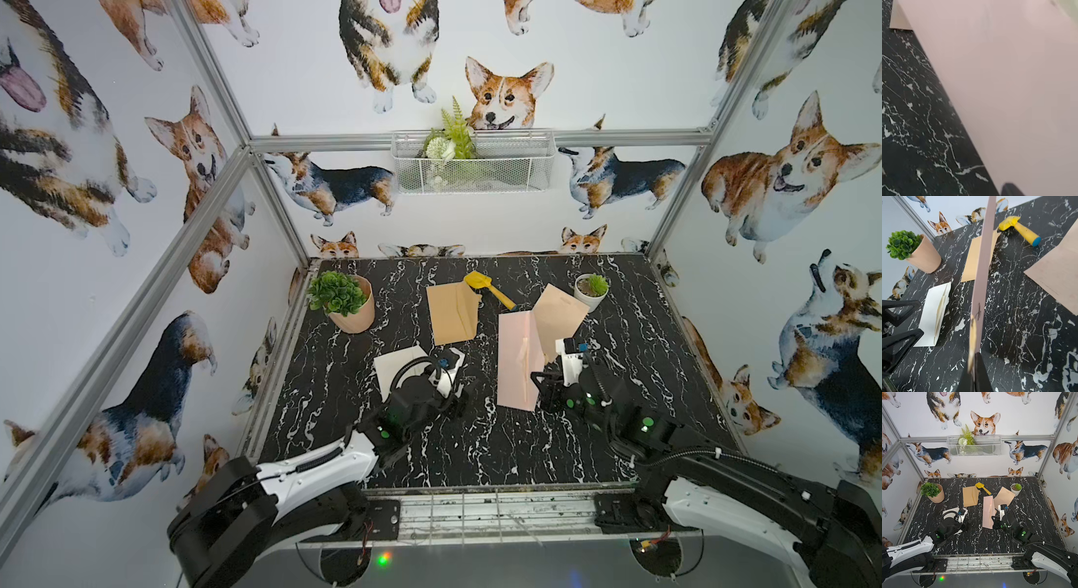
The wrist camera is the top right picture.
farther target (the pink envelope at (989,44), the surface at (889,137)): surface at (889,137)
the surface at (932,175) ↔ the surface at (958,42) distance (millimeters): 119
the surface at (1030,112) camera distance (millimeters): 175
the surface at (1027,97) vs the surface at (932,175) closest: surface at (1027,97)
